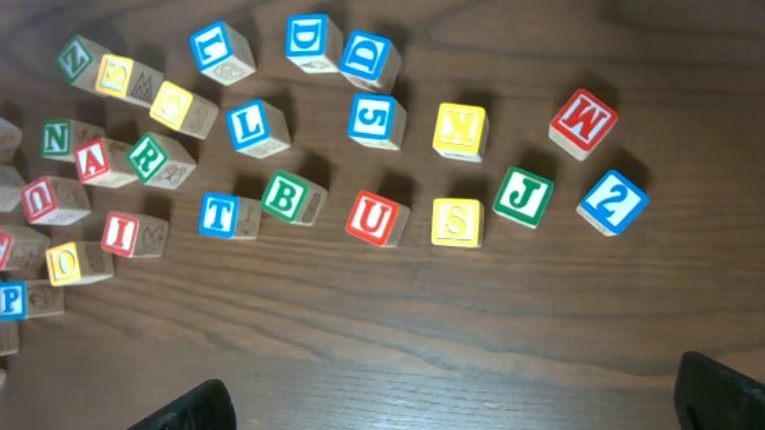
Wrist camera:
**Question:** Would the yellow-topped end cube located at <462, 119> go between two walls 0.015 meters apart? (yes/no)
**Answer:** No

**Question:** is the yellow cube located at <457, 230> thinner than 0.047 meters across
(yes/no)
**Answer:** Yes

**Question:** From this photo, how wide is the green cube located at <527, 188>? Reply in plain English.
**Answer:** The span of the green cube located at <527, 188> from edge to edge is 0.030 meters.

